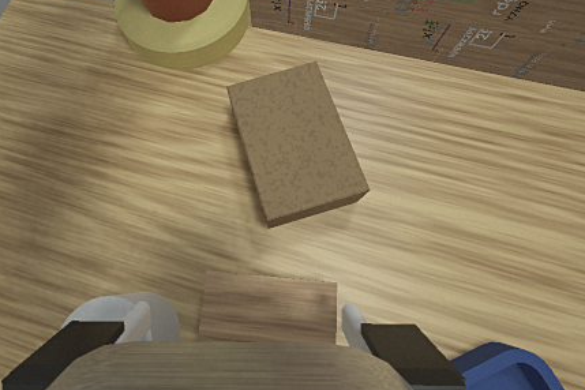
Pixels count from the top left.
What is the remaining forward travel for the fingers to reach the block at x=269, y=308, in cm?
About 2.6cm, forward only.
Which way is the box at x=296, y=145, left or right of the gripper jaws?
From what I can see, right.
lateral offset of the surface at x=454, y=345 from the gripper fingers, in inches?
Best guess: 4.0in to the right.
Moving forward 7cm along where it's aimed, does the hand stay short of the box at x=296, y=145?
No
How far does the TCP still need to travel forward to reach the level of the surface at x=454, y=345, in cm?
It's 4.1cm.
